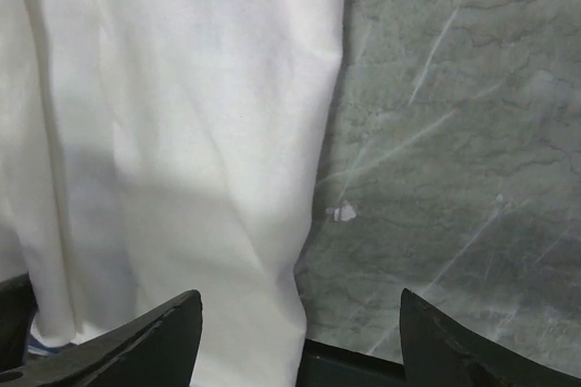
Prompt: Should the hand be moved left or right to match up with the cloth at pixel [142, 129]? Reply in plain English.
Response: Relative to my fingers, the cloth at pixel [142, 129] is on my left.

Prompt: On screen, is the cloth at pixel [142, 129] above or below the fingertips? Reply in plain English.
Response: In the shot, the cloth at pixel [142, 129] is above the fingertips.

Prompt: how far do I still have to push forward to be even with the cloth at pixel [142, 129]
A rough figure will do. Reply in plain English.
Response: Moving straight along its axis, the tool tip reaches the level of the cloth at pixel [142, 129] after 8 centimeters.

